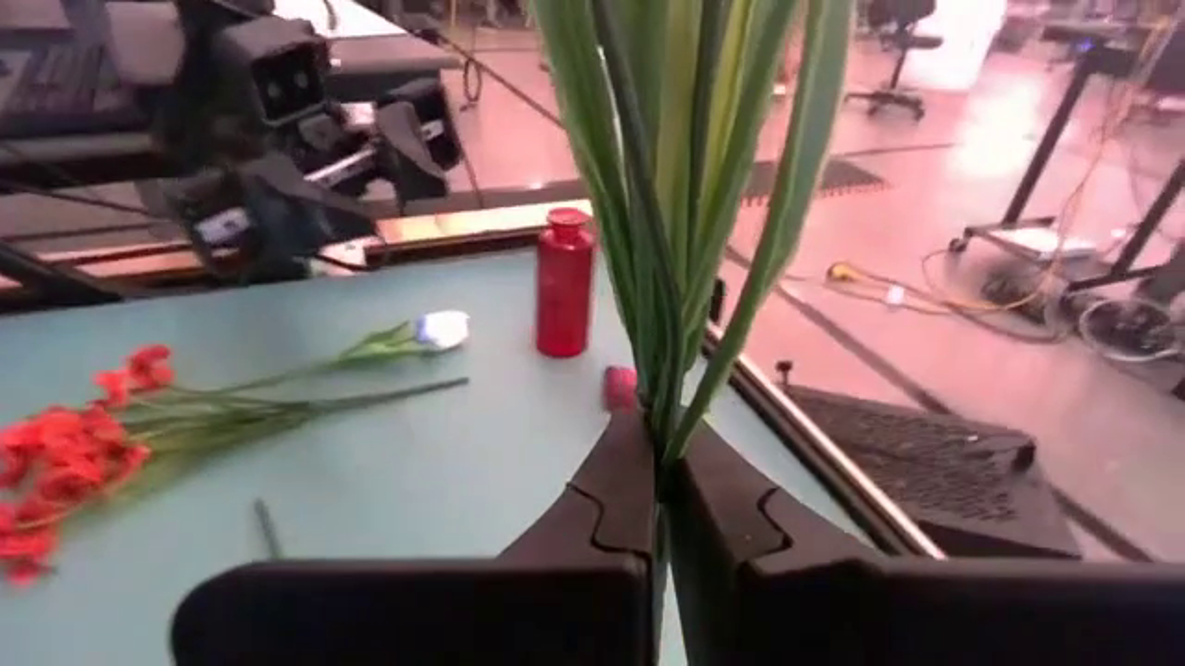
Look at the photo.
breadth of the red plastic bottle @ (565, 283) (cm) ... 5
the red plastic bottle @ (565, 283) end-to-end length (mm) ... 141
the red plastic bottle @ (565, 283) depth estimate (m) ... 0.53
